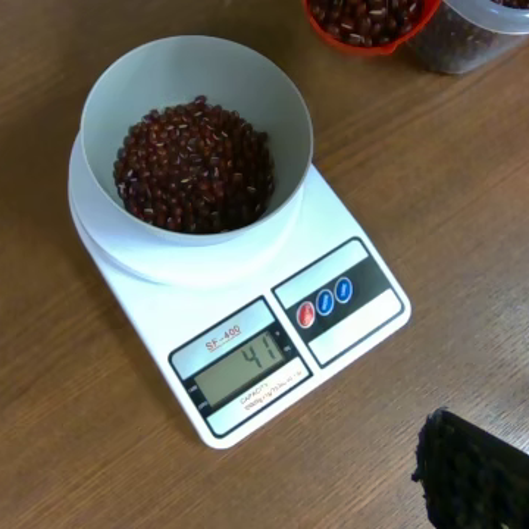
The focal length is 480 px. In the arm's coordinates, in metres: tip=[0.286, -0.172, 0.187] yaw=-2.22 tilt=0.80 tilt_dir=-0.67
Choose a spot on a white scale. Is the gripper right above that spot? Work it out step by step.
White scale: at (257, 309)
Going straight down, the gripper lands at: (191, 435)
Gap right in the image ≈ 0.038 m
Gap up in the image ≈ 0.071 m
Image right, in the arm's axes = (cos(yaw), sin(yaw)) = (cos(-2.22), sin(-2.22)) = (-0.605, -0.797)
Image up, in the arm's axes = (-sin(yaw), cos(yaw)) = (0.797, -0.605)
Move = gap right × image right + gap up × image up = 0.038 × (-0.605, -0.797) + 0.071 × (0.797, -0.605) = (0.034, -0.073) m
Goal = tip + move = (0.286, -0.172) + (0.034, -0.073) = (0.320, -0.245) m
Distance to move = √(0.034² + (-0.073)²) = 0.081 m
Lined up (within 0.02 m)? 0.081 ≥ 0.02, so no
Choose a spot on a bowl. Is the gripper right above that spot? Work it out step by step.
Bowl: at (180, 68)
Going straight down, the gripper lands at: (191, 435)
Gap right in the image ≈ -0.011 m
Gap up in the image ≈ 0.200 m
Image right, in the arm's axes = (cos(yaw), sin(yaw)) = (cos(-2.22), sin(-2.22)) = (-0.605, -0.797)
Image up, in the arm's axes = (-sin(yaw), cos(yaw)) = (0.797, -0.605)
Move = gap right × image right + gap up × image up = -0.011 × (-0.605, -0.797) + 0.200 × (0.797, -0.605) = (0.166, -0.112) m
Goal = tip + move = (0.286, -0.172) + (0.166, -0.112) = (0.452, -0.284) m
Distance to move = √(0.166² + (-0.112)²) = 0.200 m
Lined up (within 0.02 m)? 0.200 ≥ 0.02, so no
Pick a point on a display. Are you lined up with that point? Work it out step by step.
Display: at (254, 359)
Going straight down, the gripper lands at: (191, 435)
Gap right in the image ≈ 0.036 m
Gap up in the image ≈ 0.042 m
Image right, in the arm's axes = (cos(yaw), sin(yaw)) = (cos(-2.22), sin(-2.22)) = (-0.605, -0.797)
Image up, in the arm's axes = (-sin(yaw), cos(yaw)) = (0.797, -0.605)
Move = gap right × image right + gap up × image up = 0.036 × (-0.605, -0.797) + 0.042 × (0.797, -0.605) = (0.012, -0.054) m
Goal = tip + move = (0.286, -0.172) + (0.012, -0.054) = (0.298, -0.226) m
Distance to move = √(0.012² + (-0.054)²) = 0.055 m
Lined up (within 0.02 m)? 0.055 ≥ 0.02, so no
